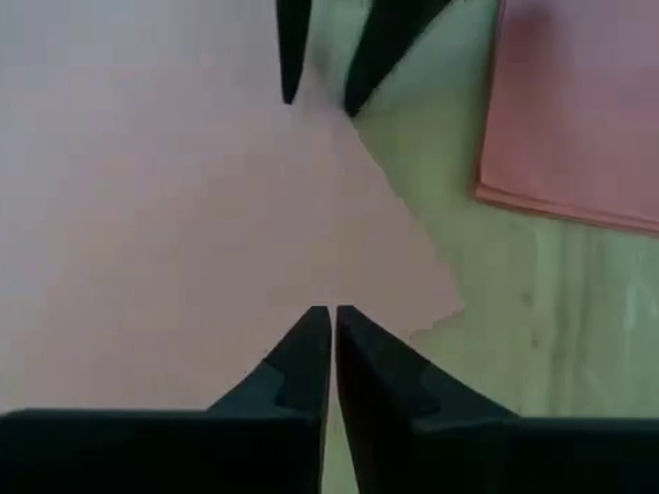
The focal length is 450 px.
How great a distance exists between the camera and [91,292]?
0.182m

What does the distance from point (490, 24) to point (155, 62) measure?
150 mm

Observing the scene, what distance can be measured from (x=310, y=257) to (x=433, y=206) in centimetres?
5.2

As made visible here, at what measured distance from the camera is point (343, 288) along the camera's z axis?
0.174m

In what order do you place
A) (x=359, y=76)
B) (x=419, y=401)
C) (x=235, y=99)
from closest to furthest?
(x=419, y=401)
(x=359, y=76)
(x=235, y=99)

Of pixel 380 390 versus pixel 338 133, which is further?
pixel 338 133

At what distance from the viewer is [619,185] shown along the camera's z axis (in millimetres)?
174

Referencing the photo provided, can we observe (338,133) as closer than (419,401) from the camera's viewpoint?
No

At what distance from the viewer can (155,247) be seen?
0.184 meters

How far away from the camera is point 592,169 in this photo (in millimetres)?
176

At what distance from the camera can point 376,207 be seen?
18.0 cm

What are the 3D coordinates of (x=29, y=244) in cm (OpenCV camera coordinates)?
(-13.6, -0.1, 18.9)

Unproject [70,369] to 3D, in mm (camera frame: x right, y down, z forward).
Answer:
(-108, 52, 176)

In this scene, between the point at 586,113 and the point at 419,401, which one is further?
the point at 586,113

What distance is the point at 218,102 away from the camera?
196mm

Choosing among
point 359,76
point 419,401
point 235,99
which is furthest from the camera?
point 235,99

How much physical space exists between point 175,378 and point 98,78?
5.74 inches

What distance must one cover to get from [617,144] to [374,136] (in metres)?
0.091

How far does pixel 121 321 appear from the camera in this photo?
17.9 centimetres

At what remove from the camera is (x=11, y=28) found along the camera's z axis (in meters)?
0.215

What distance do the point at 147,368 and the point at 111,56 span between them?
0.148 m

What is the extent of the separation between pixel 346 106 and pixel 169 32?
9.6 centimetres

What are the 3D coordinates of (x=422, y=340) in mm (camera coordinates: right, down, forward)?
(34, 35, 168)
